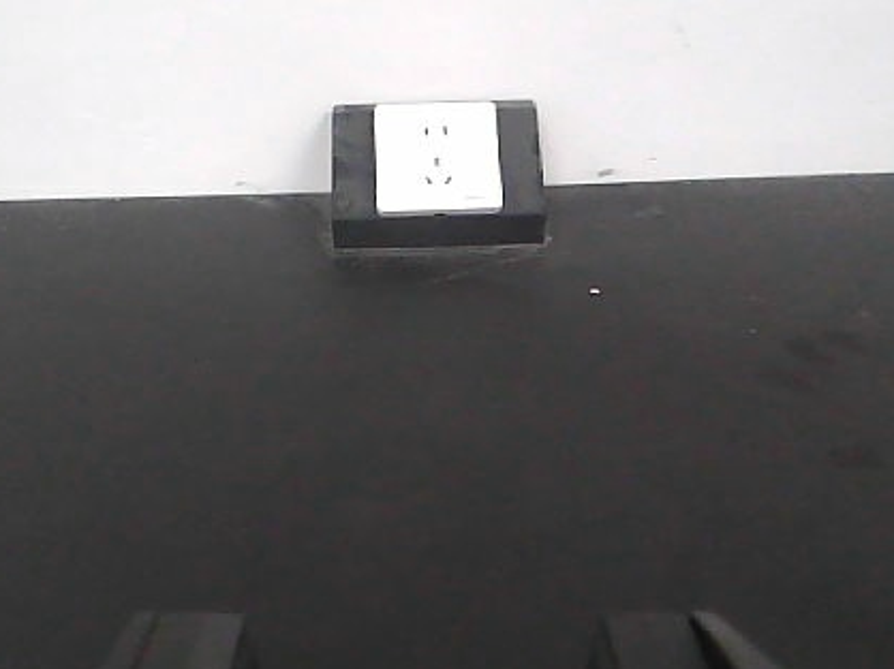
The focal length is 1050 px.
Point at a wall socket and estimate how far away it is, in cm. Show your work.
Location: (439, 165)
Endpoints: (375, 159), (499, 159)
Span in pixels = 499 - 375 = 124 px
True span ≈ 8.6 cm
Distance from the camera = focal length × true span / span in pixels = 1050 × 8.6 / 124 = 72.8 cm
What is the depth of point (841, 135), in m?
0.786
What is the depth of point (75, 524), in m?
0.520
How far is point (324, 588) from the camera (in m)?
0.483
